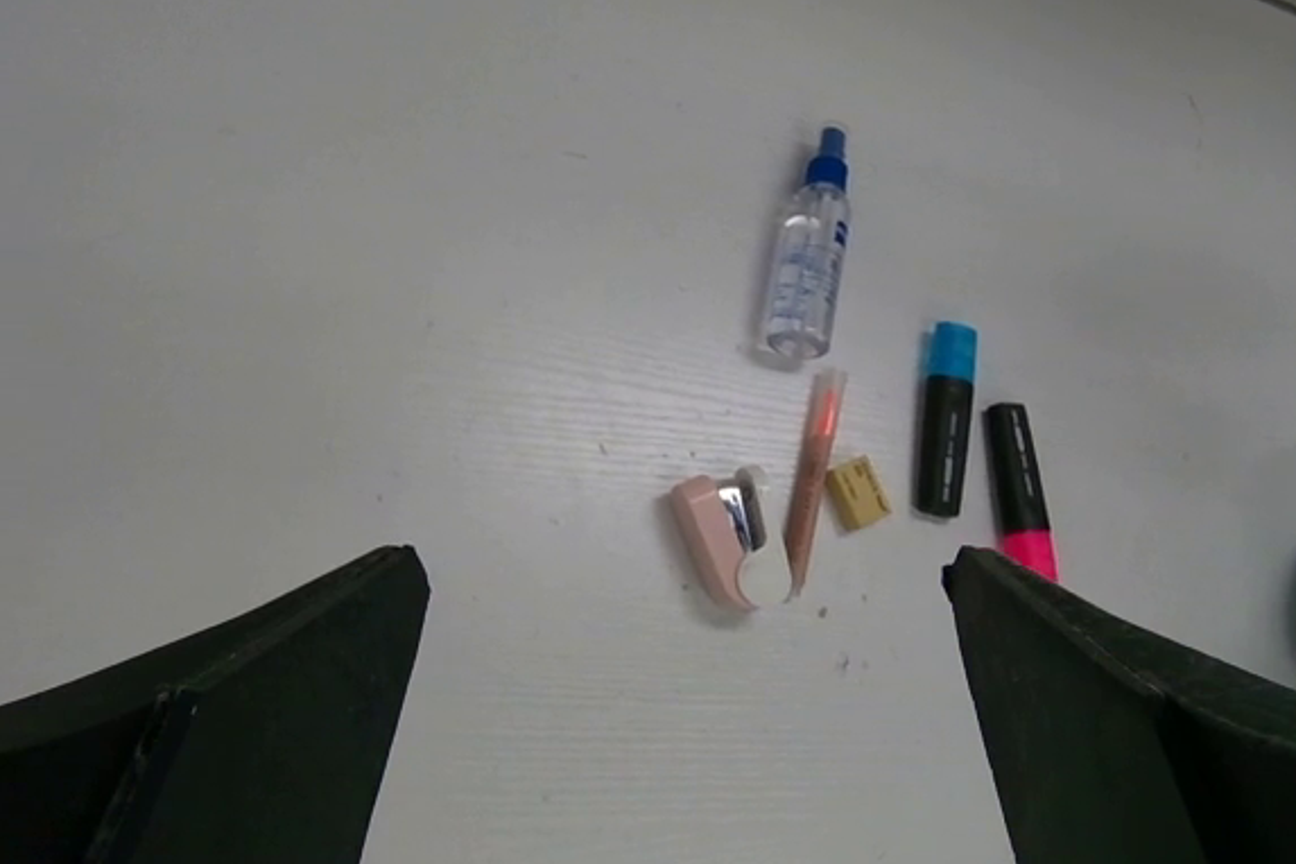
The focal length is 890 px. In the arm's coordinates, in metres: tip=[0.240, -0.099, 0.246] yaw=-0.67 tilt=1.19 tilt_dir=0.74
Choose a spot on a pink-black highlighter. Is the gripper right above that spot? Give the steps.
Pink-black highlighter: at (1021, 494)
Going straight down, the gripper lands at: (496, 654)
Gap right in the picture ≈ 0.267 m
Gap up in the picture ≈ 0.087 m
Picture right, in the arm's axes = (cos(yaw), sin(yaw)) = (cos(-0.67), sin(-0.67)) = (0.784, -0.621)
Picture up, in the arm's axes = (-sin(yaw), cos(yaw)) = (0.621, 0.784)
Move = gap right × picture right + gap up × picture up = 0.267 × (0.784, -0.621) + 0.087 × (0.621, 0.784) = (0.263, -0.098) m
Goal = tip + move = (0.240, -0.099) + (0.263, -0.098) = (0.503, -0.197) m
Distance to move = √(0.263² + (-0.098)²) = 0.281 m
Lined up (within 0.02 m)? 0.281 ≥ 0.02, so no
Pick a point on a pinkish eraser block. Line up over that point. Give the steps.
Pinkish eraser block: at (731, 541)
Going straight down, the gripper lands at: (496, 654)
Gap right in the picture ≈ 0.095 m
Gap up in the picture ≈ 0.049 m
Picture right, in the arm's axes = (cos(yaw), sin(yaw)) = (cos(-0.67), sin(-0.67)) = (0.784, -0.621)
Picture up, in the arm's axes = (-sin(yaw), cos(yaw)) = (0.621, 0.784)
Move = gap right × picture right + gap up × picture up = 0.095 × (0.784, -0.621) + 0.049 × (0.621, 0.784) = (0.105, -0.021) m
Goal = tip + move = (0.240, -0.099) + (0.105, -0.021) = (0.345, -0.120) m
Distance to move = √(0.105² + (-0.021)²) = 0.107 m
Lined up to begin with (within 0.02 m)? 0.107 ≥ 0.02, so no
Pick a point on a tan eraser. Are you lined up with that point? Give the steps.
Tan eraser: at (856, 494)
Going straight down, the gripper lands at: (496, 654)
Gap right in the picture ≈ 0.166 m
Gap up in the picture ≈ 0.078 m
Picture right, in the arm's axes = (cos(yaw), sin(yaw)) = (cos(-0.67), sin(-0.67)) = (0.784, -0.621)
Picture up, in the arm's axes = (-sin(yaw), cos(yaw)) = (0.621, 0.784)
Move = gap right × picture right + gap up × picture up = 0.166 × (0.784, -0.621) + 0.078 × (0.621, 0.784) = (0.179, -0.042) m
Goal = tip + move = (0.240, -0.099) + (0.179, -0.042) = (0.419, -0.141) m
Distance to move = √(0.179² + (-0.042)²) = 0.184 m
Lined up (within 0.02 m)? 0.184 ≥ 0.02, so no
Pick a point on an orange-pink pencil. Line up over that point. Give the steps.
Orange-pink pencil: at (817, 464)
Going straight down, the gripper lands at: (496, 654)
Gap right in the picture ≈ 0.148 m
Gap up in the picture ≈ 0.093 m
Picture right, in the arm's axes = (cos(yaw), sin(yaw)) = (cos(-0.67), sin(-0.67)) = (0.784, -0.621)
Picture up, in the arm's axes = (-sin(yaw), cos(yaw)) = (0.621, 0.784)
Move = gap right × picture right + gap up × picture up = 0.148 × (0.784, -0.621) + 0.093 × (0.621, 0.784) = (0.174, -0.019) m
Goal = tip + move = (0.240, -0.099) + (0.174, -0.019) = (0.414, -0.118) m
Distance to move = √(0.174² + (-0.019)²) = 0.175 m
Lined up to begin with (within 0.02 m)? 0.175 ≥ 0.02, so no
